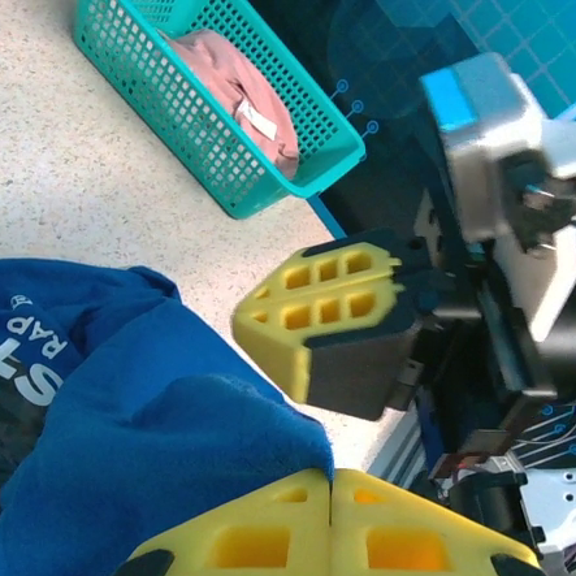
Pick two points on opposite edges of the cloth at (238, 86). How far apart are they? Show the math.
Real size: about 20.3 cm
Endpoints: (192, 33), (298, 154)
Size in pixels = sqrt((298 - 192)^2 + (154 - 33)^2) = 161 px
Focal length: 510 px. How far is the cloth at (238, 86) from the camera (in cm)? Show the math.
Depth = focal length * real size / size in pixels = 510 * 20.3 / 161 = 64.3 cm
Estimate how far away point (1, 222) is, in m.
0.405
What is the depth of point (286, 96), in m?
0.721
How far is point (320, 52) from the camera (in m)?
0.721
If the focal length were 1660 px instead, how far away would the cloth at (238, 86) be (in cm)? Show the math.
Depth = focal length * real size / size in pixels = 1660 * 20.3 / 161 = 209.3 cm
